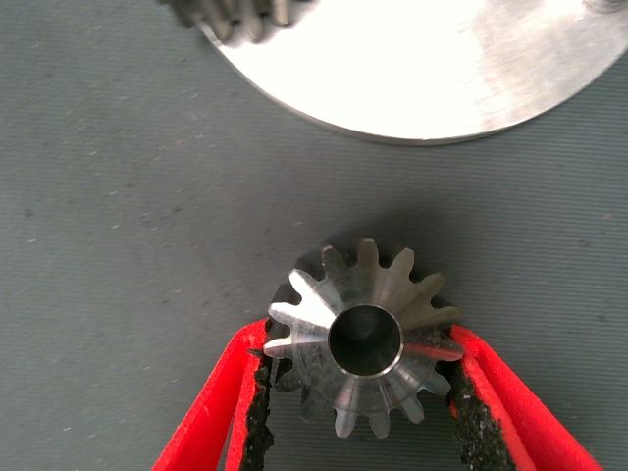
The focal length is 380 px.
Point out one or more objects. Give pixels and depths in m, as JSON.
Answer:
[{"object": "smaller gear", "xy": [366, 294], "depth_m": 0.079}]

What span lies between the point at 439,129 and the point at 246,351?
73mm

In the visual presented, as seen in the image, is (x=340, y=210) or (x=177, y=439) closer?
(x=177, y=439)

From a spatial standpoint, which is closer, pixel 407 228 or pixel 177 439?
pixel 177 439

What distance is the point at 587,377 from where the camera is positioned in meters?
0.111

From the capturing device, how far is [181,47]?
10.2 cm

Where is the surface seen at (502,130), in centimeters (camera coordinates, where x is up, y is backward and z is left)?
(3.0, -10.6, -5.1)

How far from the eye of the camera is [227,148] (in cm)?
10.4

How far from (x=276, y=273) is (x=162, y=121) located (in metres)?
0.052

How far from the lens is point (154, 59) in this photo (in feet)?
0.336

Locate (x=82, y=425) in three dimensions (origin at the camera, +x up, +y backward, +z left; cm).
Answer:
(-5.2, -10.6, 6.7)

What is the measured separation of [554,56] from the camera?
98 millimetres

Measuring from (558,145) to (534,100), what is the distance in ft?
0.055

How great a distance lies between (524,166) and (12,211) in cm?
14.2

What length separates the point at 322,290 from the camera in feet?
0.267

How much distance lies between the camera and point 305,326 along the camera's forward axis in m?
0.079

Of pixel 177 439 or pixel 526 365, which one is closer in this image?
pixel 177 439

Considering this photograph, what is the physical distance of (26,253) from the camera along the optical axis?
0.104 meters
